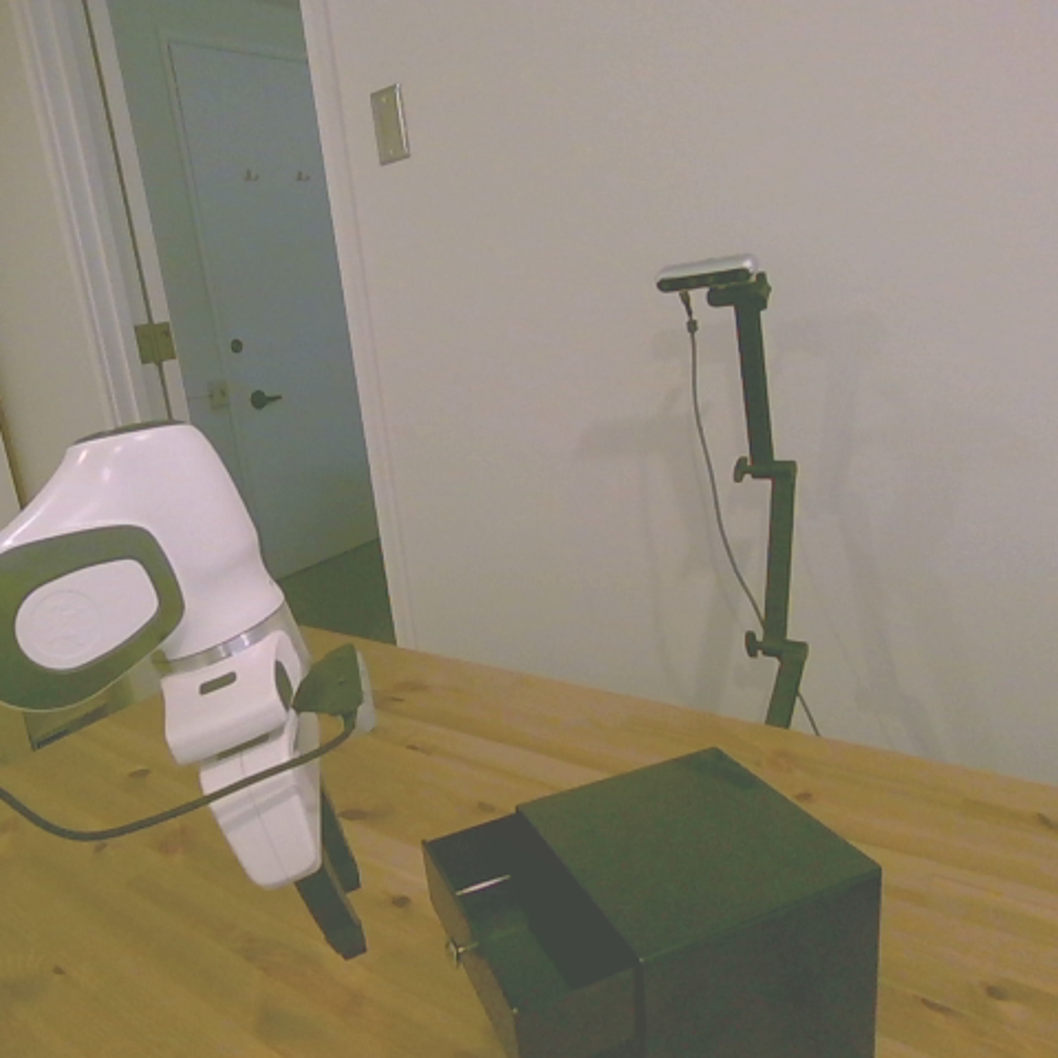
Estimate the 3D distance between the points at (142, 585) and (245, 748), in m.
0.102
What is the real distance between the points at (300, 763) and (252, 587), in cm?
11.1
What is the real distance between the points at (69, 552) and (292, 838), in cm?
18.6
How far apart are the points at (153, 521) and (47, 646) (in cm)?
8.5
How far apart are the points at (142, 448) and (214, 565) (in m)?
0.075
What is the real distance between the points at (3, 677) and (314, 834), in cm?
18.2
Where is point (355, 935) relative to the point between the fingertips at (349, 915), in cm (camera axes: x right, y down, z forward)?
0.8, -0.8, -4.5
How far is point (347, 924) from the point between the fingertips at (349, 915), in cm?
5.3
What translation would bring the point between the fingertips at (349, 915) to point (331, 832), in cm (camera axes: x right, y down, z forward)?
-1.5, -4.7, 2.5
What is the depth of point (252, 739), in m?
0.455
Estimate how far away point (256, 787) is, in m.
0.449
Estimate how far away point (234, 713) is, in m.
0.452
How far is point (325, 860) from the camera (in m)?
0.513
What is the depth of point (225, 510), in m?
0.492
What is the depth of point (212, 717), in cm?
45.4
